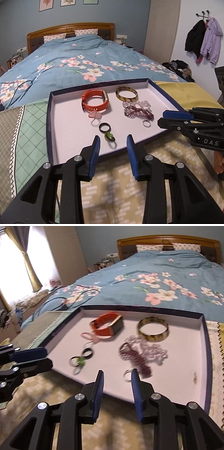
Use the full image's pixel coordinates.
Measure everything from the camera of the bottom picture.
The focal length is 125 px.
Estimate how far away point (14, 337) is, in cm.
153.0
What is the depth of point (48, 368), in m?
0.14
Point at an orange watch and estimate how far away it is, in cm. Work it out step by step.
Pixel: (108, 326)
Edges: (92, 330), (122, 320)
Apparent size = sqrt((122 - 92)^2 + (330 - 320)^2) = 32 px
Actual size ≈ 6.3 cm
Distance = focal length * actual size / apparent size = 125 * 6.3 / 32 = 24.6 cm
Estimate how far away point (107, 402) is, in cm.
15.0
